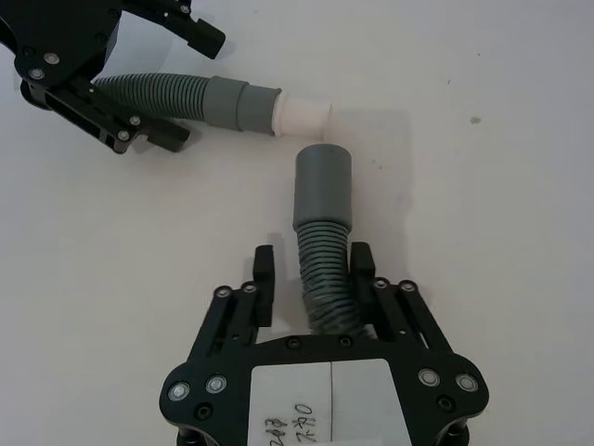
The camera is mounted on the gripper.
how far is it the plain-mouthed hose near [324, 195] to the point at [83, 263]
=> 4.7 inches
I'm trying to figure out if the point at [18, 254] or the plain-mouthed hose near [324, 195] is closer to the camera. Which?
=> the plain-mouthed hose near [324, 195]
Please determine whether the point at [459, 417] is closer to the camera than the point at [424, 272].
=> yes
checking depth order, the point at [89, 382] or the point at [477, 380] nearer the camera?
=> the point at [477, 380]
The point at [576, 408] is how far from the point at [18, 254]?
=> 9.9 inches
